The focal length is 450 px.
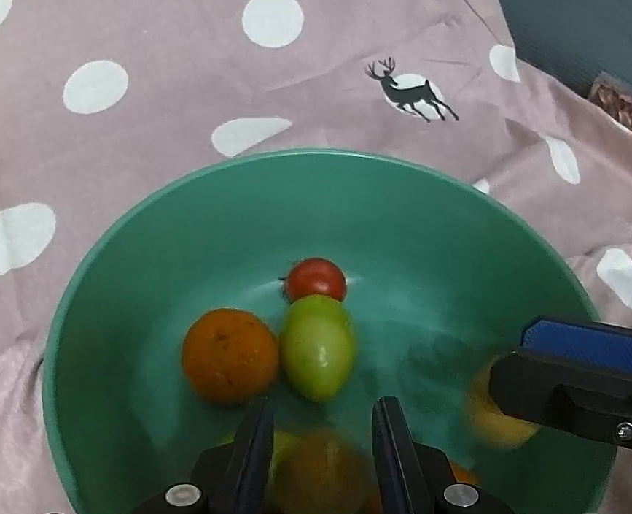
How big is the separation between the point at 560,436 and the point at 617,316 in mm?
175

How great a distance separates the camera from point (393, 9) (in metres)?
0.452

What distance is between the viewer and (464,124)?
0.445 meters

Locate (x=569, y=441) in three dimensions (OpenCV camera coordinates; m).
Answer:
(0.095, 0.067, 0.138)

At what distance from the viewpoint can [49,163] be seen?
324 mm

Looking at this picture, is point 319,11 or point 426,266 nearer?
point 426,266

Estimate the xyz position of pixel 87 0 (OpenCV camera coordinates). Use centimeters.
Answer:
(-24.7, -28.3, 38.4)

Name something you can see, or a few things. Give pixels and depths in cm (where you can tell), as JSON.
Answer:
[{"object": "green bowl", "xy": [440, 248], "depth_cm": 22.6}, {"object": "brown fruit", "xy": [320, 477]}]

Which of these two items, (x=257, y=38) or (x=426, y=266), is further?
(x=257, y=38)

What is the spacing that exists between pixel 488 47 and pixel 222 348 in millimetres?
520

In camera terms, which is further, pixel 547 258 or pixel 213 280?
pixel 213 280

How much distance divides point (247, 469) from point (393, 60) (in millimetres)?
476

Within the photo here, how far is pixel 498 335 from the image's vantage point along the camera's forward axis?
0.693ft

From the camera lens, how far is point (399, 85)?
0.462m

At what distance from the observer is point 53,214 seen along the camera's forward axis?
28.5cm

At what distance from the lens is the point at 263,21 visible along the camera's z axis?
44.5 cm

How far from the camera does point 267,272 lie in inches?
9.40

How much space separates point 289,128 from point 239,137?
1.63 inches
